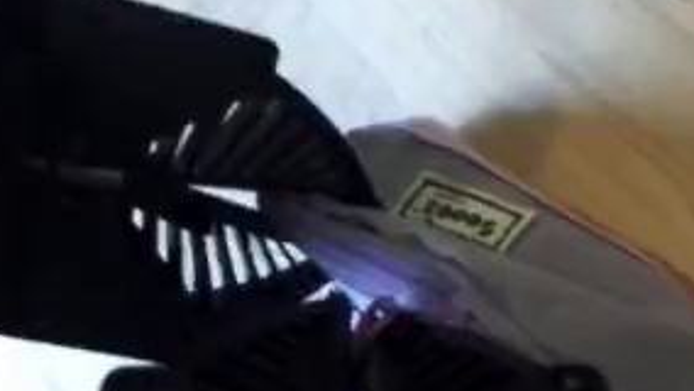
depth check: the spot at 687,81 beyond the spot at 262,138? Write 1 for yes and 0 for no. 1
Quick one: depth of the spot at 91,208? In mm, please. 202 millimetres
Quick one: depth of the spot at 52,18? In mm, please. 190 millimetres
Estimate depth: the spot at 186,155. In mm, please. 216 millimetres
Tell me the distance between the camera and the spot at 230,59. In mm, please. 208 millimetres
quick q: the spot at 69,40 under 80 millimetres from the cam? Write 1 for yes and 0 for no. 0
